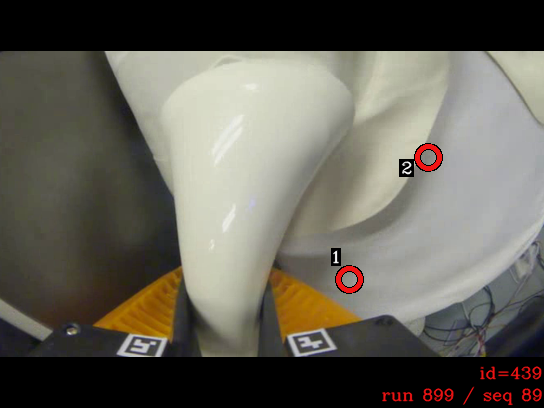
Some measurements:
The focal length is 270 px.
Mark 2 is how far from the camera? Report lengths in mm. 188 mm.
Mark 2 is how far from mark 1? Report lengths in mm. 131 mm.
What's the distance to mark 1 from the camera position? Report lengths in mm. 216 mm.
